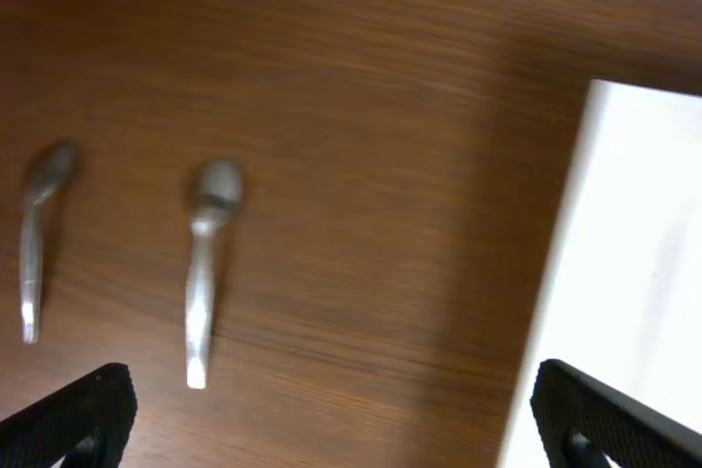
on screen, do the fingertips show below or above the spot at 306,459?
In the picture, the fingertips are above the spot at 306,459.
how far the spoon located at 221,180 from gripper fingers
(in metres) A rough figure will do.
The spoon located at 221,180 is 0.18 metres away.
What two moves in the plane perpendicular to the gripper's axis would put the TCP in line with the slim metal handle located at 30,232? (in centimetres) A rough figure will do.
Move the gripper 20 centimetres to the left and 4 centimetres down.
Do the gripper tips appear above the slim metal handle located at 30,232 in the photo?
No.
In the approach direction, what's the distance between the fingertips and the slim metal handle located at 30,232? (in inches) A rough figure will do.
Roughly 7 inches.
